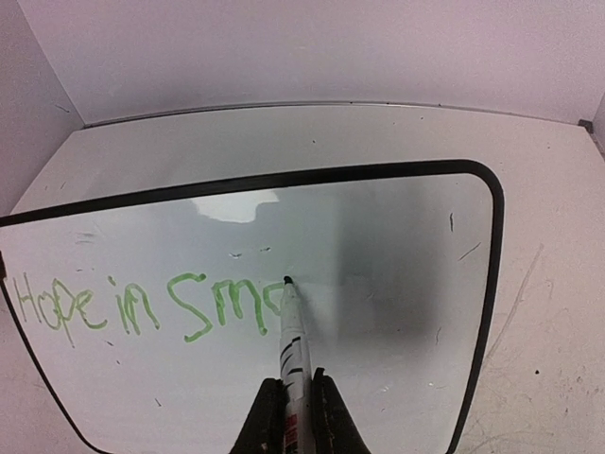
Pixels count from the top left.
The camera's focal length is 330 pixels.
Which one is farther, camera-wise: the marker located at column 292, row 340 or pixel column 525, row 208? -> Pixel column 525, row 208.
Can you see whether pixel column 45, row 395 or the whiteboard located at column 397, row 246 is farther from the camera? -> Pixel column 45, row 395.
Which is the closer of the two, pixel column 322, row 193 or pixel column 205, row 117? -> Pixel column 322, row 193.
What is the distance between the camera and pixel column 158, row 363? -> 16.0 centimetres.
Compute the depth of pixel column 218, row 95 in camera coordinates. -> 58.5 centimetres.
